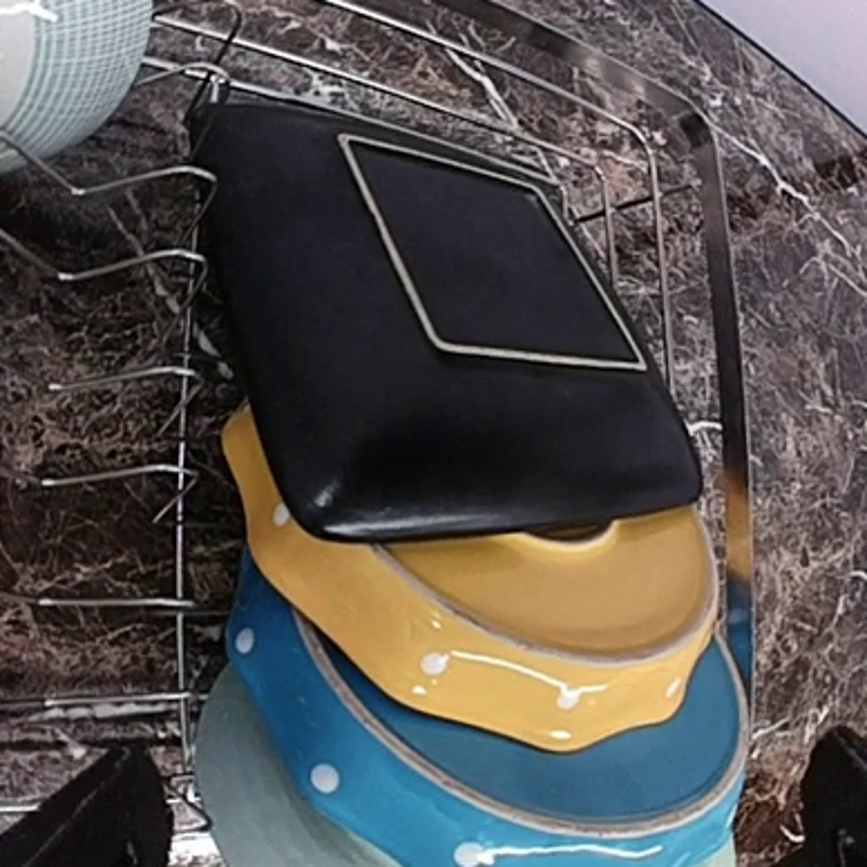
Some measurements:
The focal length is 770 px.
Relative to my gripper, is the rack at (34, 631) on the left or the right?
Left.
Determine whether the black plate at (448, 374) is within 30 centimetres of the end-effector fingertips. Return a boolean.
True
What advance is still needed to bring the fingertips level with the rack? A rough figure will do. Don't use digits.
Eleven centimetres.
